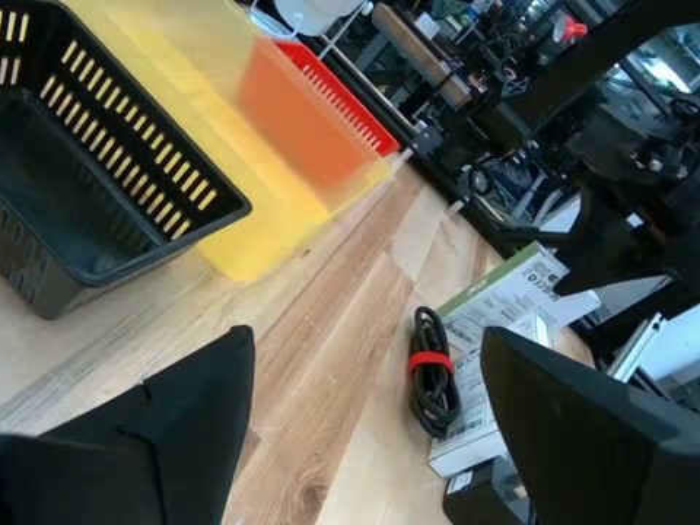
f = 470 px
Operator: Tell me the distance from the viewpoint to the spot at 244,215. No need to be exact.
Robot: 9 inches
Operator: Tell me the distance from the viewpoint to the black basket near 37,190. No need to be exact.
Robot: 9 inches
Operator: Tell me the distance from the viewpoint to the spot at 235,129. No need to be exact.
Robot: 16 inches
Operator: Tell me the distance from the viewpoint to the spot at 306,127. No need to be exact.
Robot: 16 inches
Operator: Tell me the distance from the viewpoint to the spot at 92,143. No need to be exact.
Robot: 10 inches
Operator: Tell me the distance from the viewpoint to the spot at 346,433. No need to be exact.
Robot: 11 inches
